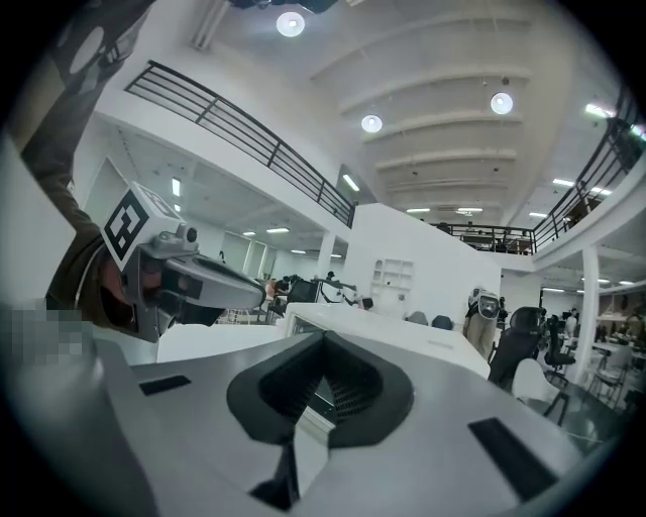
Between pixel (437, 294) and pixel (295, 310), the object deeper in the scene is pixel (437, 294).
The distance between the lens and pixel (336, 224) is 14 feet.
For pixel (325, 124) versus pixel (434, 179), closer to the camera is pixel (325, 124).
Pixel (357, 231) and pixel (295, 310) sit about 14 feet from each other.
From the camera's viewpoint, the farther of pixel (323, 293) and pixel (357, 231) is pixel (357, 231).
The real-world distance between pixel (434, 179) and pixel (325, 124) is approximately 17 feet.
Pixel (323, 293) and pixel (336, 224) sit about 6 feet from each other.
